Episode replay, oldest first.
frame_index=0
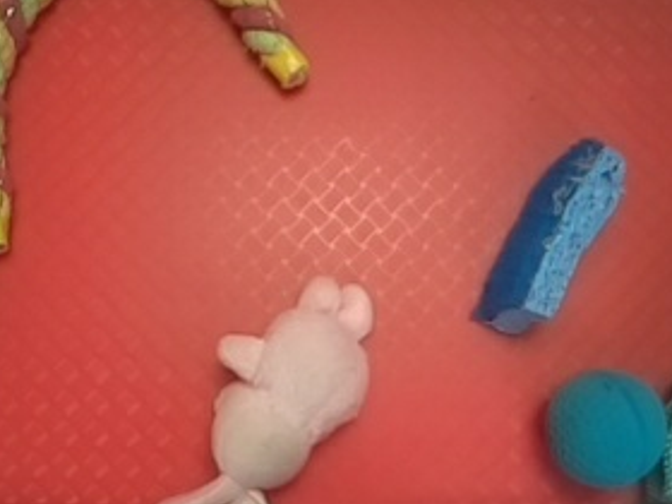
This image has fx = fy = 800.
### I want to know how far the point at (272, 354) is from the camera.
0.265 m.

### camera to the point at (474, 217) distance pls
0.304 m.

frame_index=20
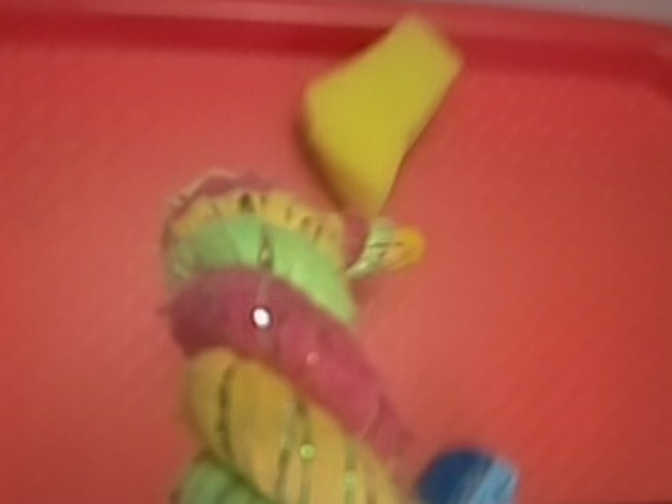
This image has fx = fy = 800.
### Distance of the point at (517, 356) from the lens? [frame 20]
0.282 m.

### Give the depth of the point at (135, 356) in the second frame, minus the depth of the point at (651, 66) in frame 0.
-0.061 m.

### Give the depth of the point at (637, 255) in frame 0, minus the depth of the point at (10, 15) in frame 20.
0.041 m.

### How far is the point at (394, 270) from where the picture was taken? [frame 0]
0.298 m.

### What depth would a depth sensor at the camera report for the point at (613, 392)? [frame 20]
0.286 m.

